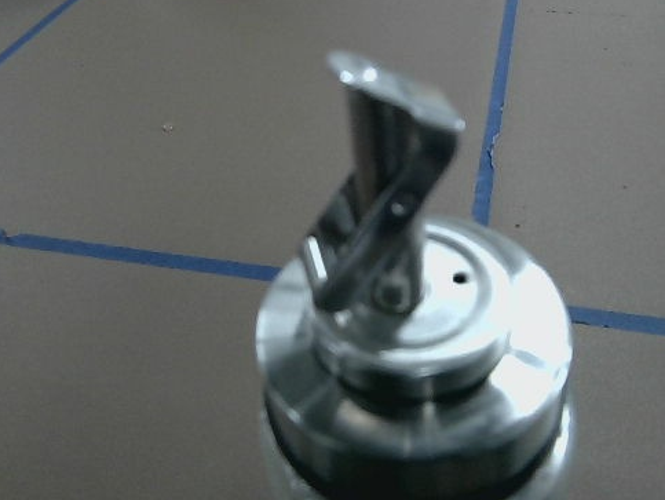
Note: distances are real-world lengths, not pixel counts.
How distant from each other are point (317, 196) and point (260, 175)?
41mm

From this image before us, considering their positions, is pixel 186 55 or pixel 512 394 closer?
pixel 512 394

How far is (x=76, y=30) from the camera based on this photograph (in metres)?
0.552

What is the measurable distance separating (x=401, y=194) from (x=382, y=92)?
19 mm

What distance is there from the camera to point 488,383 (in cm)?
13.8

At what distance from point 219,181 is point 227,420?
165mm

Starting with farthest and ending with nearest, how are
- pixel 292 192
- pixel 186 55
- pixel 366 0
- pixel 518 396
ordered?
pixel 366 0, pixel 186 55, pixel 292 192, pixel 518 396

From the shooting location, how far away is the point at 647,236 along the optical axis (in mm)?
334

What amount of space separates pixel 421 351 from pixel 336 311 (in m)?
0.020

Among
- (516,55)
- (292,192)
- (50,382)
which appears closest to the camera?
(50,382)

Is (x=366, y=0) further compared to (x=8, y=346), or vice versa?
(x=366, y=0)

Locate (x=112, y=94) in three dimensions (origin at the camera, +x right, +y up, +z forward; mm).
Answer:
(-162, 115, 474)

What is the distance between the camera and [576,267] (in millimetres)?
323

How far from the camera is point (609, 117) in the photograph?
1.344ft

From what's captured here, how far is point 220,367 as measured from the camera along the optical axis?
0.300m

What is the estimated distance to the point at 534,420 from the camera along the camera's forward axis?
13.6cm

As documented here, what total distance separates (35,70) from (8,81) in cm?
2.1

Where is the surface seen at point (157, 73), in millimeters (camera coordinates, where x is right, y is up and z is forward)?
(-134, 135, 492)

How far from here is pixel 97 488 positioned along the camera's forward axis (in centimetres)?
26.4

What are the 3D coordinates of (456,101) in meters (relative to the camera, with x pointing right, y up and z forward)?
(0.086, 0.104, 0.436)

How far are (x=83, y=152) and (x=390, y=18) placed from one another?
10.57 inches

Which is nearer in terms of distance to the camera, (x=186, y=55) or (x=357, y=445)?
(x=357, y=445)

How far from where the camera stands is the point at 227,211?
374 millimetres
